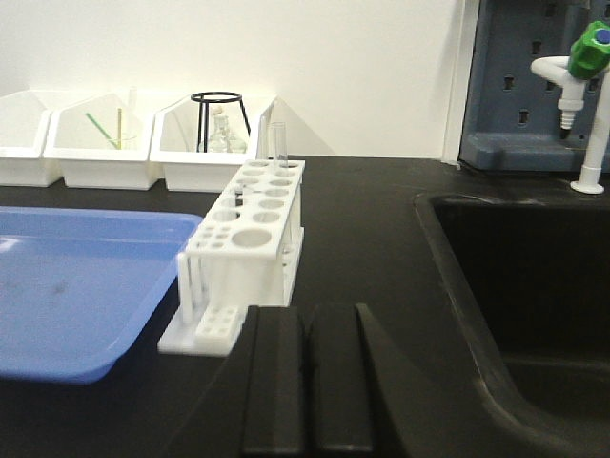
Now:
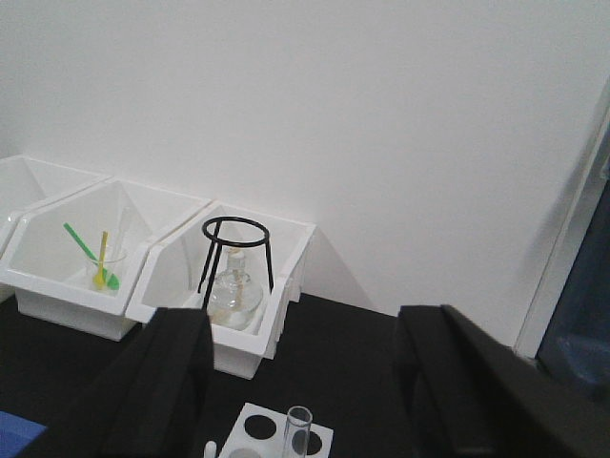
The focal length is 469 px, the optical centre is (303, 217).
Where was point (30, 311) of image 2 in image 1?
[76, 182]
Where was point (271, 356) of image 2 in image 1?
hidden
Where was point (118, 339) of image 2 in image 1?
[147, 188]
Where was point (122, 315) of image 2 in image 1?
[147, 160]
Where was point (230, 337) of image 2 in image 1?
[228, 157]
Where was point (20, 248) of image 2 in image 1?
[58, 133]
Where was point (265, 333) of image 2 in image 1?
[252, 150]
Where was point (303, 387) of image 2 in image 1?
hidden
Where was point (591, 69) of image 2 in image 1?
out of view
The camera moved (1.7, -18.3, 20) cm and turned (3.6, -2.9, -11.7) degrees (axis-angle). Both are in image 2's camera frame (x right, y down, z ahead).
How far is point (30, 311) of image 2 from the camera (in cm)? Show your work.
Match in image 1: (76, 182)
Lens distortion: small
Without the rotation = (76, 182) rotated by (-3.6, 2.9, 11.7) degrees = (114, 170)
Parallax in y = 170 − 311 = -141 px
Pixels from centre = 170 − 217 = -47 px
Depth = (focal length × move down − pixels from centre × move ahead) / parallax = (469 × (-18.3) − (-47) × 20) / (-141) = (-8582.7 − (-940)) / (-141) = -7642.7 / (-141) = 54.2 cm
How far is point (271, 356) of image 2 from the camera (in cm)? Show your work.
Match in image 1: hidden, so can't triangulate
Depth ≈ 54.4 cm
